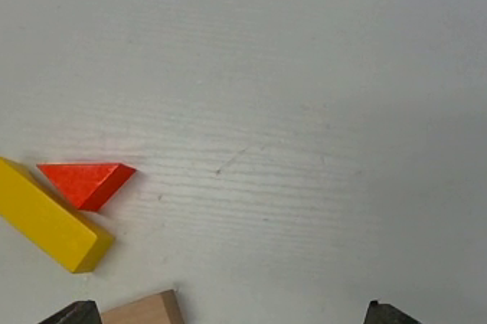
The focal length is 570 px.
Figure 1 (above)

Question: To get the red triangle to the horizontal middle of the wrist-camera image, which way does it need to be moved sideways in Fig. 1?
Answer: right

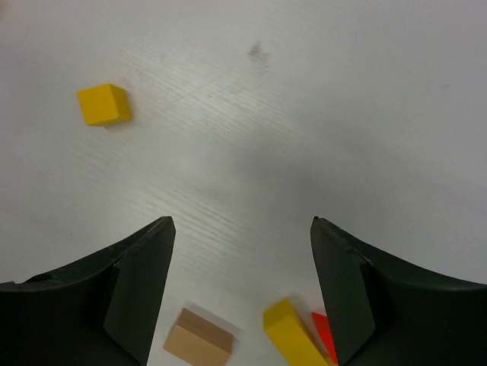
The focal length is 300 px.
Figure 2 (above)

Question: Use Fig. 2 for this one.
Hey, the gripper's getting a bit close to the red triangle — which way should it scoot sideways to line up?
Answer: right

